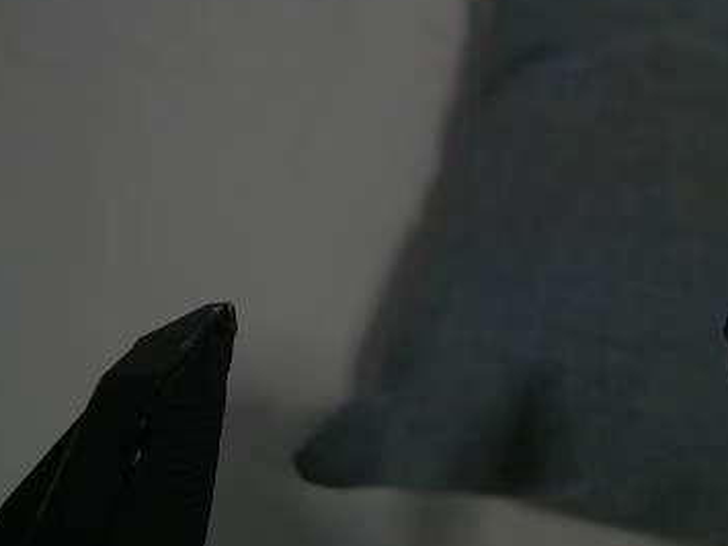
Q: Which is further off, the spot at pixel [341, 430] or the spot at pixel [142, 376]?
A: the spot at pixel [341, 430]
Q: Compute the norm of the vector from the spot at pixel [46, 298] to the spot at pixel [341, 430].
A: approximately 0.178 m
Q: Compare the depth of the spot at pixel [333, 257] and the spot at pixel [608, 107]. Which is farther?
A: the spot at pixel [333, 257]
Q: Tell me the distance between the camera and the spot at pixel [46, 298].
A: approximately 0.344 m
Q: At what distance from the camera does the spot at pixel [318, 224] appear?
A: approximately 0.349 m
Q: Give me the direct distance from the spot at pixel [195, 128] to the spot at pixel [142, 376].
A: approximately 0.307 m
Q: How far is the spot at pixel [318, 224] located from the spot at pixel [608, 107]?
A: approximately 0.151 m
